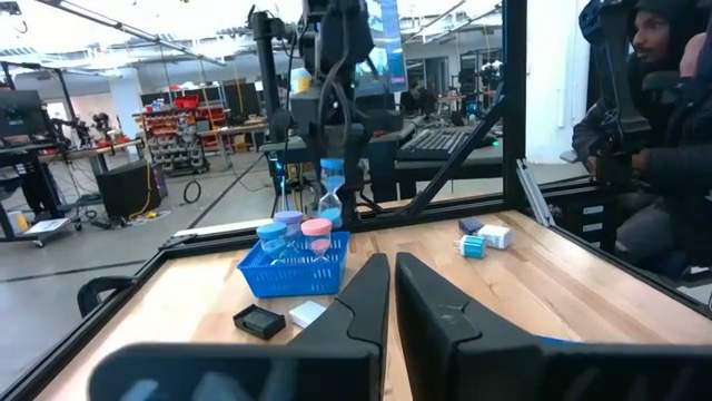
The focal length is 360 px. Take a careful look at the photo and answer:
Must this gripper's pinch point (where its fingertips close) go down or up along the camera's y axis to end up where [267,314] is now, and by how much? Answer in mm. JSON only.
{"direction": "down", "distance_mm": 123}

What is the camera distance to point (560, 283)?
47.7 cm

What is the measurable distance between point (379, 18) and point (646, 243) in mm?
1155

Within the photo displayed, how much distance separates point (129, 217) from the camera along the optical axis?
3.89m

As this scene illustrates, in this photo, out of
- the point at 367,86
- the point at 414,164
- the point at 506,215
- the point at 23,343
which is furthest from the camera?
the point at 23,343

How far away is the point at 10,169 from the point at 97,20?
6.532 ft

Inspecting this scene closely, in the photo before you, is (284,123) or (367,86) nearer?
(284,123)

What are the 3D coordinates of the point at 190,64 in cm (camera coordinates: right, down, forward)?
(-222.4, -184.3, 471.9)

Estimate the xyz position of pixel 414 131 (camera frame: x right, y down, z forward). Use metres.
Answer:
(0.197, -0.257, 1.290)

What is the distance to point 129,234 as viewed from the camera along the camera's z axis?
3551 mm

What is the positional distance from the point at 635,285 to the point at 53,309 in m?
3.00

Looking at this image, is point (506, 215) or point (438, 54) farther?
point (438, 54)

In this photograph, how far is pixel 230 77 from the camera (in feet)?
15.84

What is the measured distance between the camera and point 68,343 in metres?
0.44

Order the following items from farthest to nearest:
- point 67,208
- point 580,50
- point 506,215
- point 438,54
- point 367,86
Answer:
point 438,54
point 67,208
point 580,50
point 367,86
point 506,215

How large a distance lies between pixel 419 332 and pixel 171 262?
724 mm

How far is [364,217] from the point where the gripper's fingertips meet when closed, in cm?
66.8

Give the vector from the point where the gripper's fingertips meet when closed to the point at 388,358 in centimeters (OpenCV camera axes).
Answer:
(2.1, 14.4, 27.1)

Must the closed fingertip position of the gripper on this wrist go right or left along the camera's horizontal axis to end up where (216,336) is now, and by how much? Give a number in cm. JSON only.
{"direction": "left", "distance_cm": 18.9}

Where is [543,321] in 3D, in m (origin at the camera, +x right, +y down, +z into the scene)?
(0.210, 0.134, 0.408)

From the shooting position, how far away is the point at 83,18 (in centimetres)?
422.6

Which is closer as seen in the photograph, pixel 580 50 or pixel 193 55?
pixel 580 50

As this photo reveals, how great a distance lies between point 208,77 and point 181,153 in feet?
3.70

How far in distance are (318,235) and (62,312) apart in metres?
2.59

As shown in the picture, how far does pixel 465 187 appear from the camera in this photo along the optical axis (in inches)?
38.71

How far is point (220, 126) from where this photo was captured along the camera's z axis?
494.1cm

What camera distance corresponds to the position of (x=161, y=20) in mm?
4469
